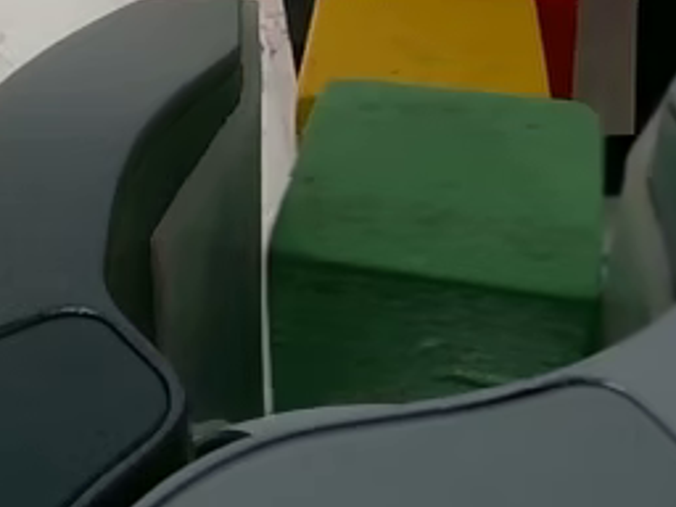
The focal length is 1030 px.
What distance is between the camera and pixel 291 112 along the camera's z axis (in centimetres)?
26.1

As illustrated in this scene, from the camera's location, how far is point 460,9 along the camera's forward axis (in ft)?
0.604

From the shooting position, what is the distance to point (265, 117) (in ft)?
0.865

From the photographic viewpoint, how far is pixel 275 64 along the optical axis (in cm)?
25.1
